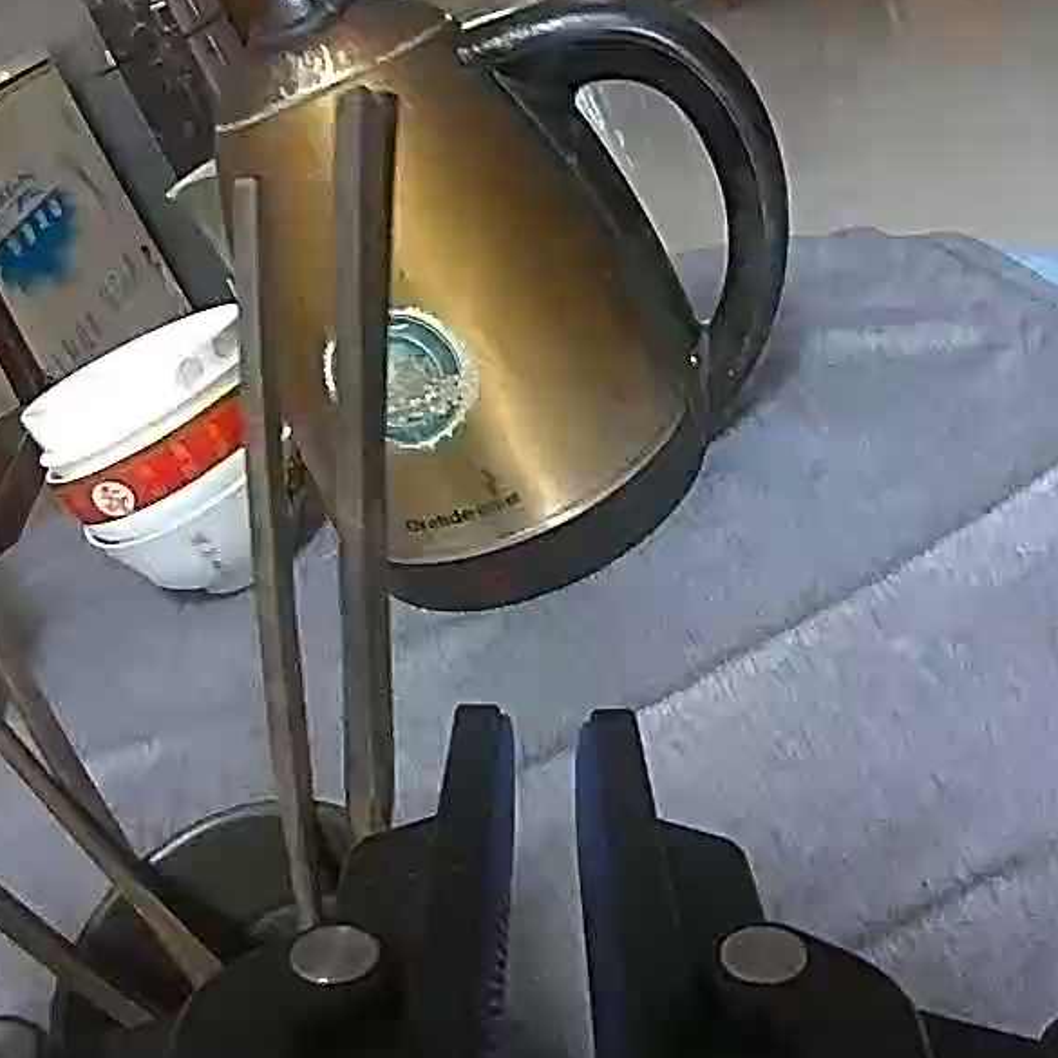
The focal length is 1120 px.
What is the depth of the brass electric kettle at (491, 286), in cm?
40.8
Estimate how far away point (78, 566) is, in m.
0.595
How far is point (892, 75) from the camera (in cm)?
262.6
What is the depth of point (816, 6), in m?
3.391
